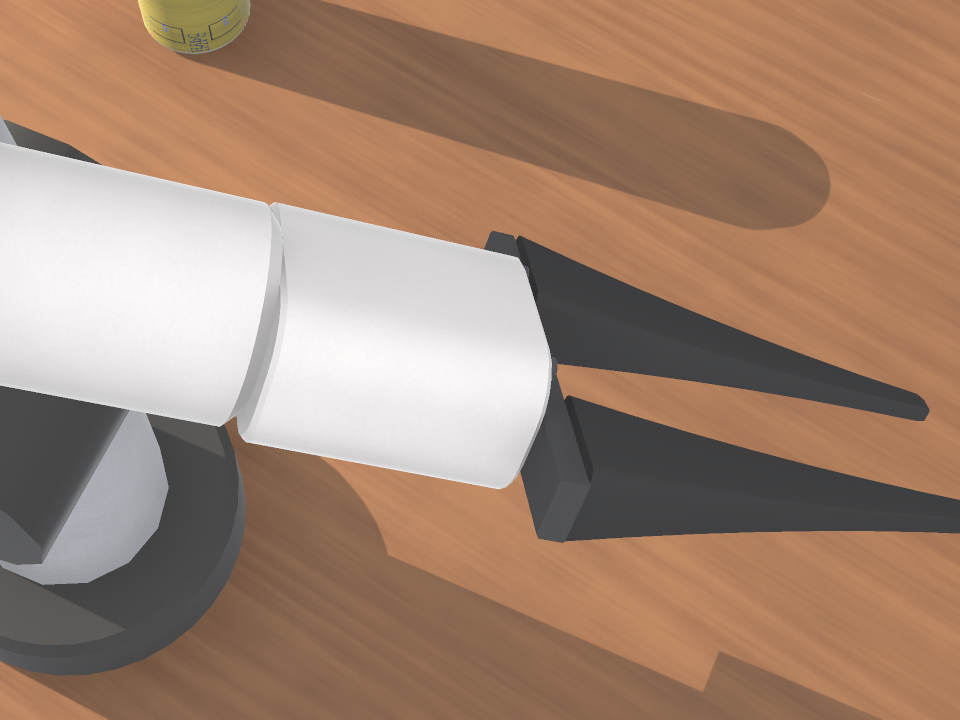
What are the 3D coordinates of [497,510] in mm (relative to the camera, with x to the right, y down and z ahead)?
(8, 65, 793)

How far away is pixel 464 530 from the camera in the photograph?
0.789 m

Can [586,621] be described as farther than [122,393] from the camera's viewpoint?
Yes

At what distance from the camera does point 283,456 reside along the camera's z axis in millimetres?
803

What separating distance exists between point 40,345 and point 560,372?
0.506m

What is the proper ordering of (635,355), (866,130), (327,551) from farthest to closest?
(866,130)
(327,551)
(635,355)

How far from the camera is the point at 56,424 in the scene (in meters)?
0.588

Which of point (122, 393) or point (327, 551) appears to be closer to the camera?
point (122, 393)

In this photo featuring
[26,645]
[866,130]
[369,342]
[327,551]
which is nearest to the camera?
[369,342]

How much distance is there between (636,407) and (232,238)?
49.2 centimetres

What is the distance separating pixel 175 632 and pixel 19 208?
17.97 inches

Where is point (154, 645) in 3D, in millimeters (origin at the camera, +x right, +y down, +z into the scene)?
(-134, 118, 753)

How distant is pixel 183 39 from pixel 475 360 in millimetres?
572

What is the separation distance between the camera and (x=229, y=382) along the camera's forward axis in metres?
0.338

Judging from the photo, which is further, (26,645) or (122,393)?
(26,645)

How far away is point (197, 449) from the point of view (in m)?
0.766

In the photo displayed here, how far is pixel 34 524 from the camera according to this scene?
1.936ft

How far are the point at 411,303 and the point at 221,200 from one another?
0.134ft

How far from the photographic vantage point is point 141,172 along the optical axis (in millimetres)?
863

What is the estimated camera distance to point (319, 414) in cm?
34.0

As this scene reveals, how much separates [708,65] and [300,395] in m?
0.592

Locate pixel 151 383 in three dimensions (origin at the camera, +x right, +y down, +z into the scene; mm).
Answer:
(-61, 4, 337)

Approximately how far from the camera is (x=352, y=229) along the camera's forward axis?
36.5cm
